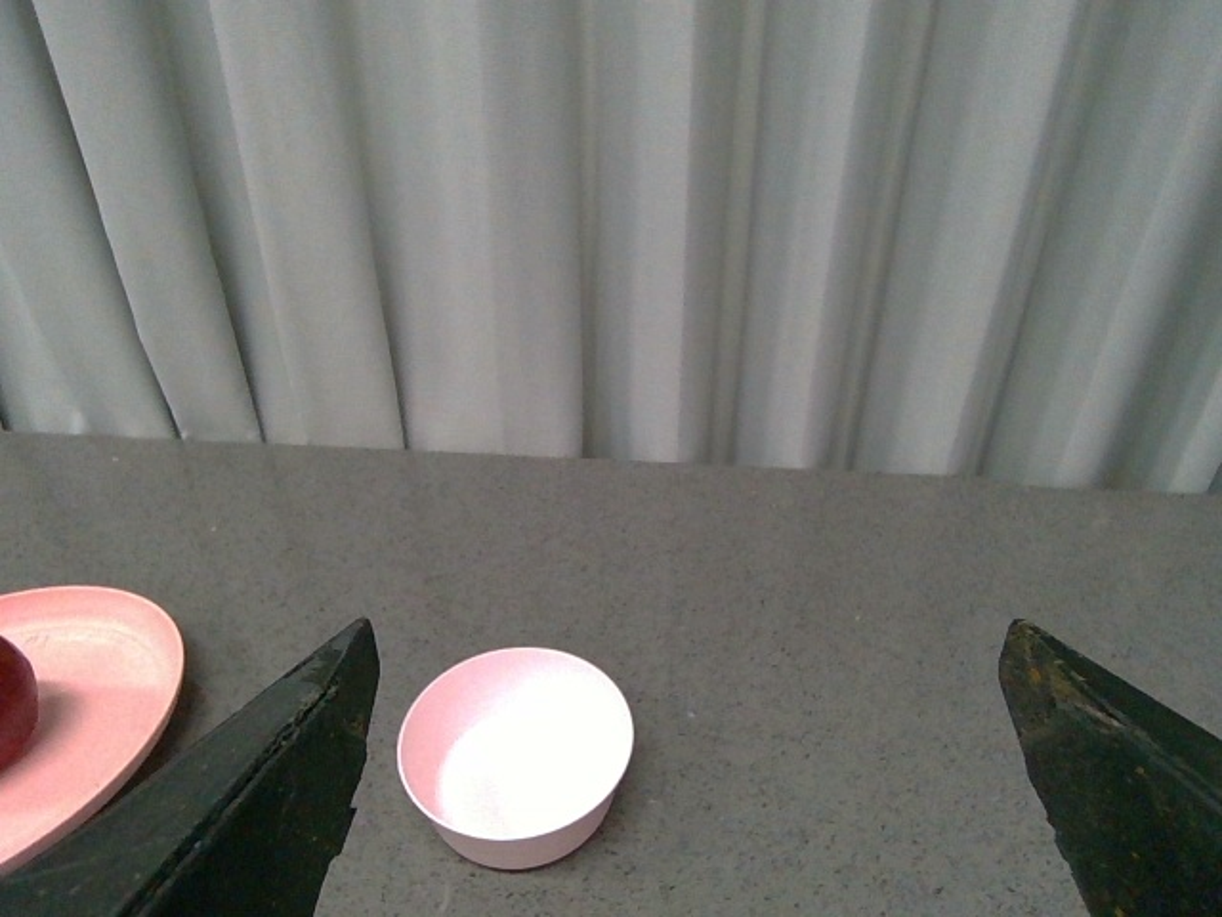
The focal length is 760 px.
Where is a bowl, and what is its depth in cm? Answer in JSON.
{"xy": [518, 755], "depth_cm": 44.1}
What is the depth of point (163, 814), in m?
0.07
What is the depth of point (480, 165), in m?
0.60
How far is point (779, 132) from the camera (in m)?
0.62
